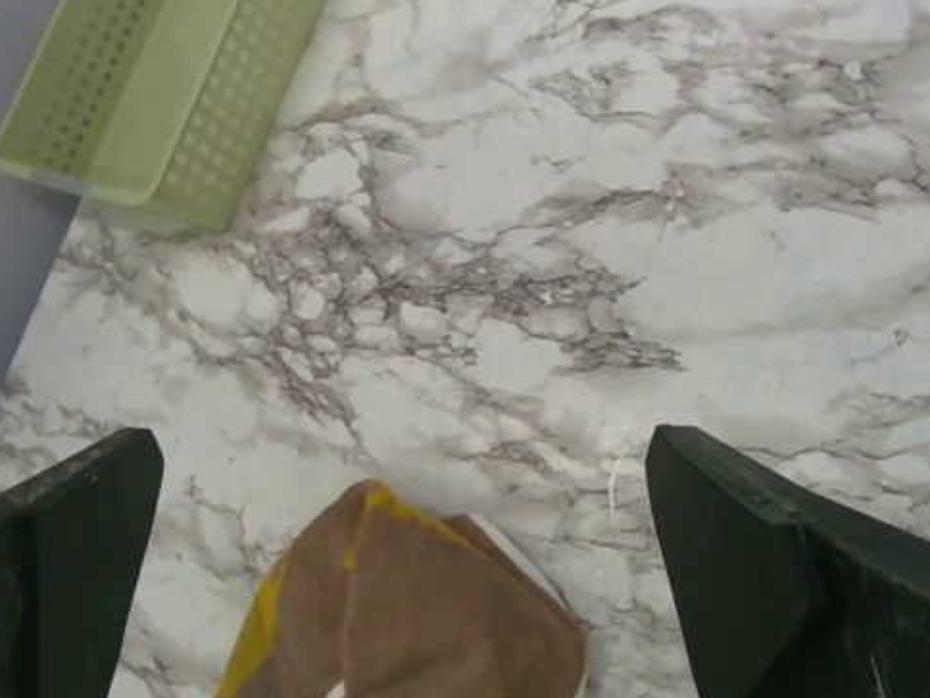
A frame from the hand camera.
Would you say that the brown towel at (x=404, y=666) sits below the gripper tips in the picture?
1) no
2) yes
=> 2) yes
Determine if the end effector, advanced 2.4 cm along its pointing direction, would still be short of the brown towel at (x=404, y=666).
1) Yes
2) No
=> 1) Yes
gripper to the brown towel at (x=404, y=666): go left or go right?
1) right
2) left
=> 2) left
